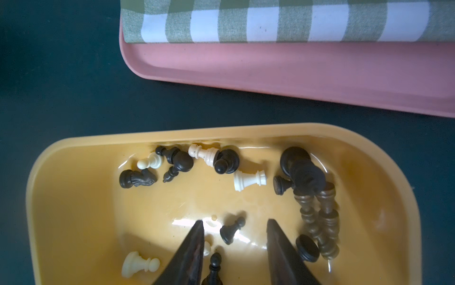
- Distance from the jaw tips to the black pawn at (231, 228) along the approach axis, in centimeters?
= 3.8
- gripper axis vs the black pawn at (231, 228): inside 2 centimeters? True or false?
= false
